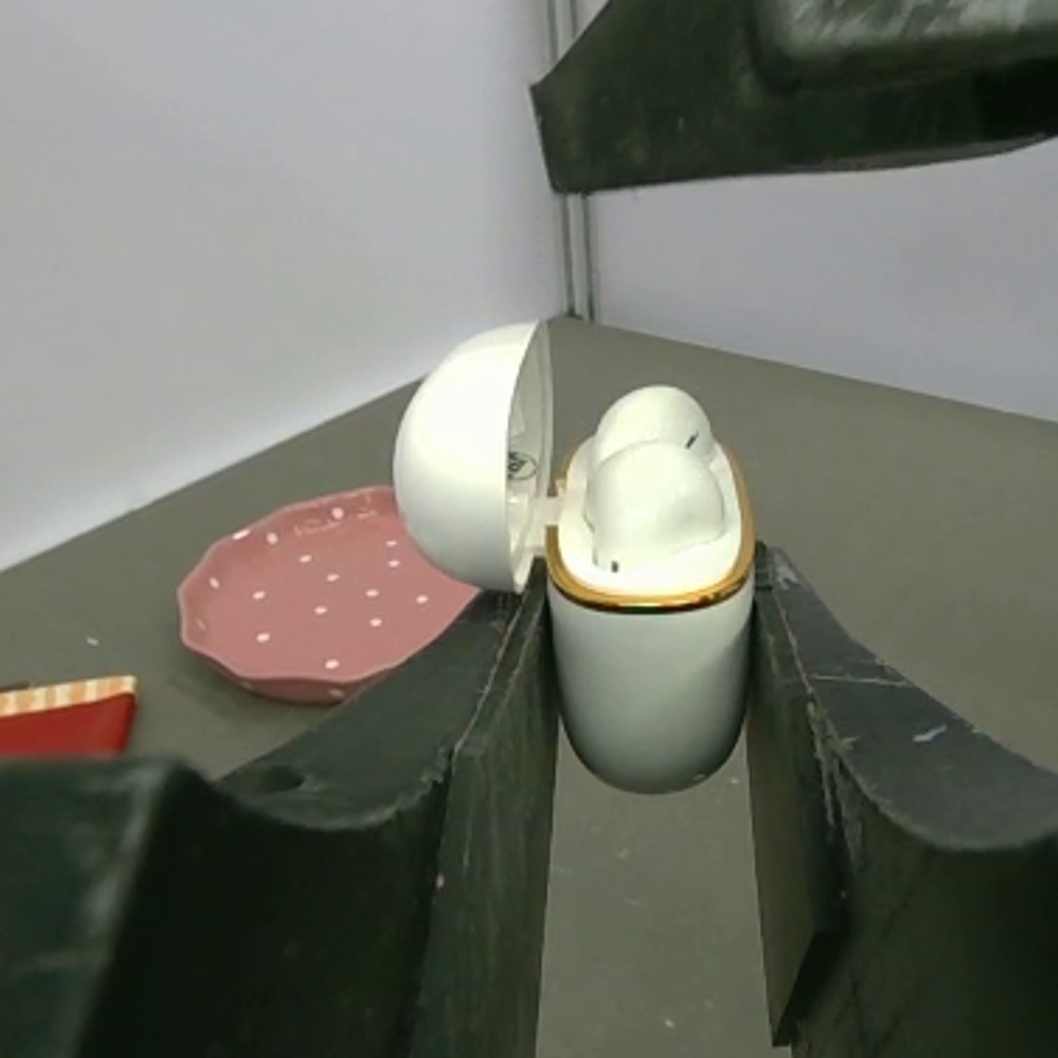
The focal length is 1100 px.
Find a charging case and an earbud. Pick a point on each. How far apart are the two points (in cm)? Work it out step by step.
Charging case: at (652, 621), depth ≈ 10.9 cm
Earbud: at (652, 503), depth ≈ 11.2 cm
Difference across the image ≈ 1.2 cm
Depth difference = 11.2 - 10.9 = 0.3 cm
Straight-line distance = √(difference across the image² + depth difference²) = √(1.2² + 0.3²) = 1.2 cm
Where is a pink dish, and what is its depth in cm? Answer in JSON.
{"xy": [310, 601], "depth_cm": 60.8}
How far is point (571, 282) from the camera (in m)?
1.095
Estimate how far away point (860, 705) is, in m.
0.092
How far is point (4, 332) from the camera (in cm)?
66.7
